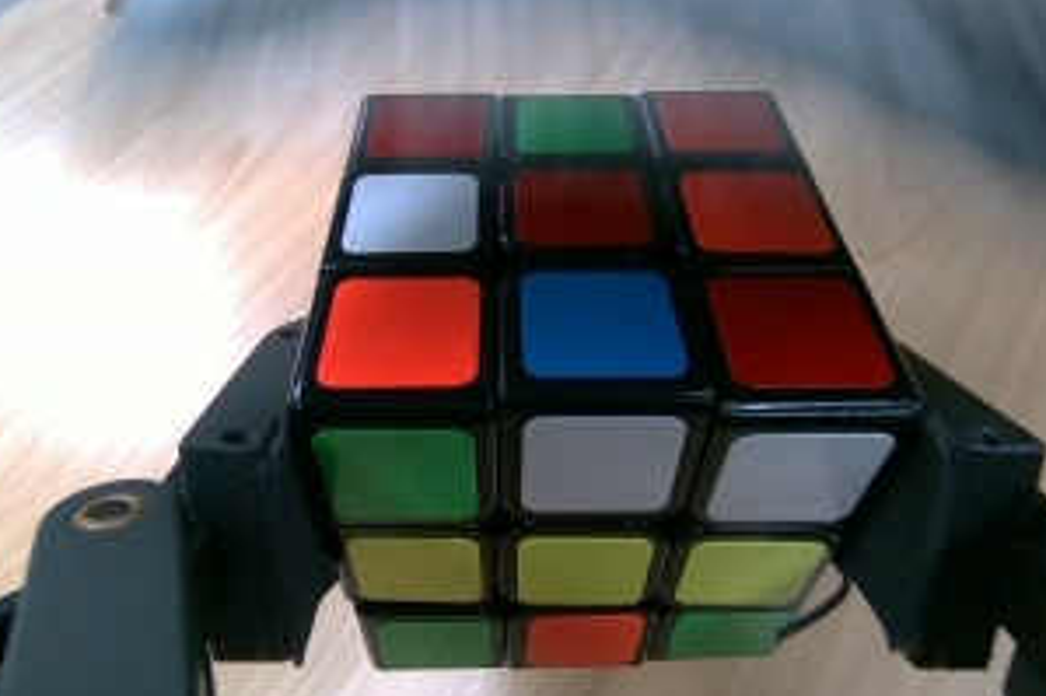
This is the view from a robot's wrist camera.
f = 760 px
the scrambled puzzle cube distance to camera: 7.8 cm
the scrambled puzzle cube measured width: 6.3 cm
